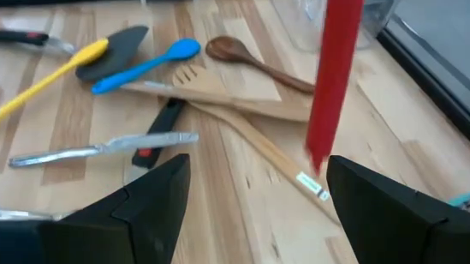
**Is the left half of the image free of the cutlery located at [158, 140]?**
No

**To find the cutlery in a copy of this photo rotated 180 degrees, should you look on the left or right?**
Right

